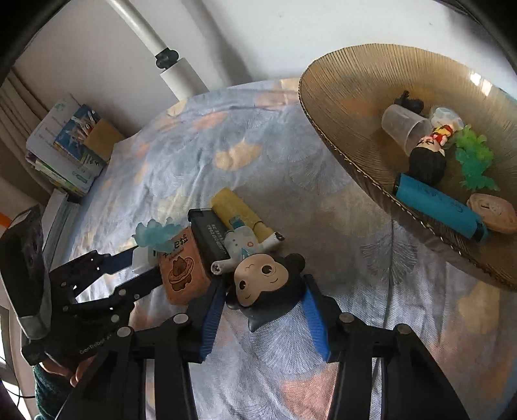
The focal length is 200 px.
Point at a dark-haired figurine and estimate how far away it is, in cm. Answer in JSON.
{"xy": [270, 286], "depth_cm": 9.7}
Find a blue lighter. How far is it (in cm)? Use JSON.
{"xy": [410, 191], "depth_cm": 9.6}
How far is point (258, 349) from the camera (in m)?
0.114
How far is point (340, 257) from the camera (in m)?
0.121
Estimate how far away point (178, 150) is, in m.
0.232
